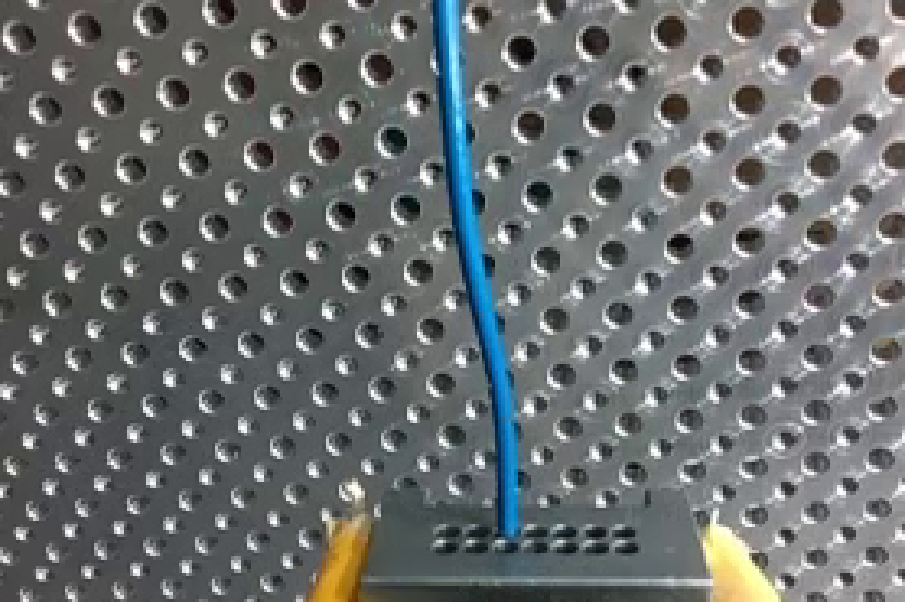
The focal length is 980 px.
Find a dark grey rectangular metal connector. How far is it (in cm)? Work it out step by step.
Pixel: (581, 590)
Opposite edges: (366, 574), (708, 574)
Size in the image = 708 - 366 = 342 px
Actual size ≈ 4.2 cm
Depth = focal length · actual size / size in the image = 980 · 4.2 / 342 = 12.0 cm
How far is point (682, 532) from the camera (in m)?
0.13
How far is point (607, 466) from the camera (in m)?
0.33
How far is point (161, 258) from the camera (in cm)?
30.8
